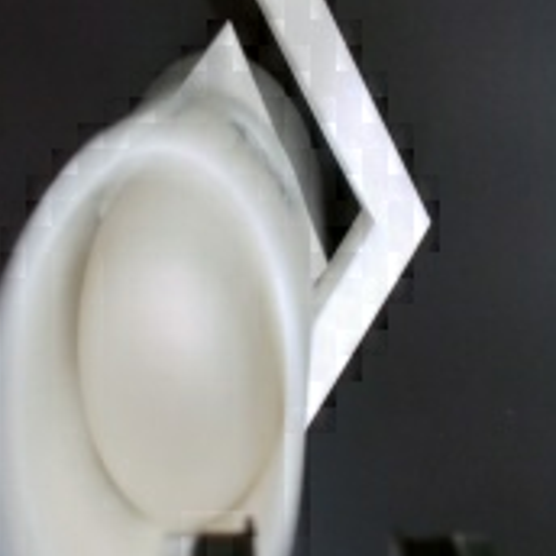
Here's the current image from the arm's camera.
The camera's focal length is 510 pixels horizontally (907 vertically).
point <218, 98> or point <360, 454> nearer to camera Point <218, 98>
What is the distance between point <492, 486> and point <360, 454>, measured point to point? Approximately 8.1 cm
Distance between point <218, 98> and point <473, 98> please Approximately 13.6 cm
Report the point-to-point distance between point <454, 370> and point <454, 37>. Approximately 10.3 cm
am i right that point <454, 370> is further from camera than point <341, 279> Yes
So how far away from us is point <473, 98> in this picture? Approximately 27.4 cm
